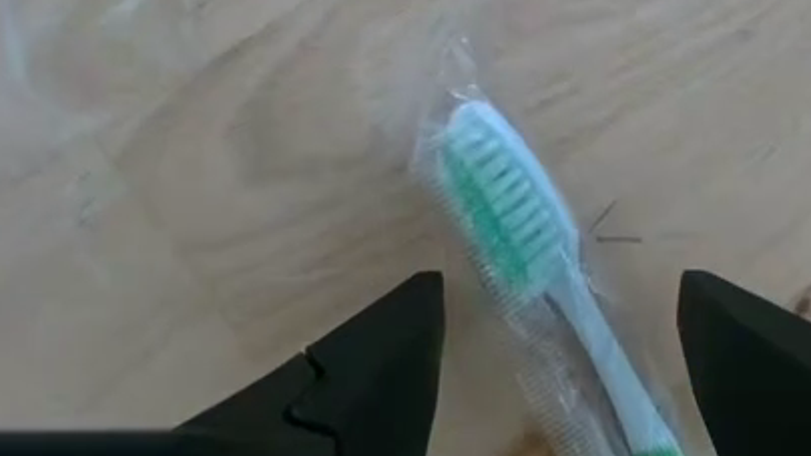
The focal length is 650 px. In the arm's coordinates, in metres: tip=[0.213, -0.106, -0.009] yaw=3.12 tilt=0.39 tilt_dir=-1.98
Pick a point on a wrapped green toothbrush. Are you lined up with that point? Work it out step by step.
Wrapped green toothbrush: at (543, 294)
Spot straight below the gripper: (554, 290)
Gap right in the picture ≈ -0.002 m
Gap up in the picture ≈ -0.001 m
Picture right, in the arm's axes = (cos(yaw), sin(yaw)) = (cos(3.12), sin(3.12)) = (-1.000, 0.022)
Picture up, in the arm's axes = (-sin(yaw), cos(yaw)) = (-0.022, -1.000)
Move = gap right × picture right + gap up × picture up = -0.002 × (-1.000, 0.022) + (-0.001) × (-0.022, -1.000) = (0.002, 0.001) m
Target = tip + move = (0.213, -0.106) + (0.002, 0.001) = (0.215, -0.105) m
Length of the move = √(0.002² + 0.001²) = 0.002 m
Lined up (within 0.02 m)? 0.002 < 0.02, so yes
